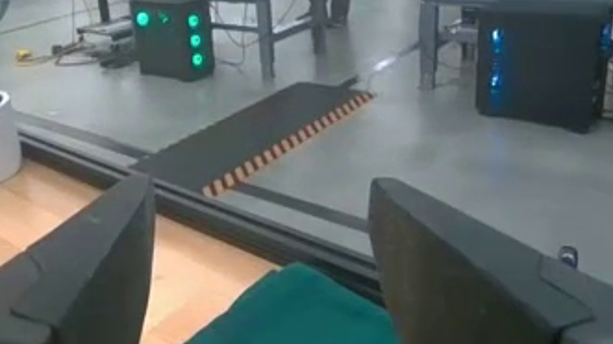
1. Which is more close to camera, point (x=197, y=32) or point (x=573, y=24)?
Point (x=573, y=24)
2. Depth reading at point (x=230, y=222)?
Approximately 1.5ft
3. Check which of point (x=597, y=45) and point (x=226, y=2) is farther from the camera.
Point (x=226, y=2)
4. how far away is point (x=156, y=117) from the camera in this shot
Approximately 10.5ft
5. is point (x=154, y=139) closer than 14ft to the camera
Yes
